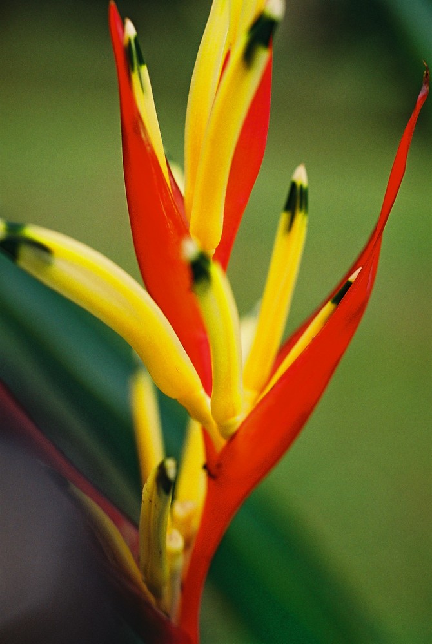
the curved yellow flower part seen at 278,284 camera depth = 15.8 cm
camera-to-pixel 153,167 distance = 14.2 cm
pixel 229,378 depth value = 14.4 cm
measured depth of pixel 20,459 = 15.0 cm
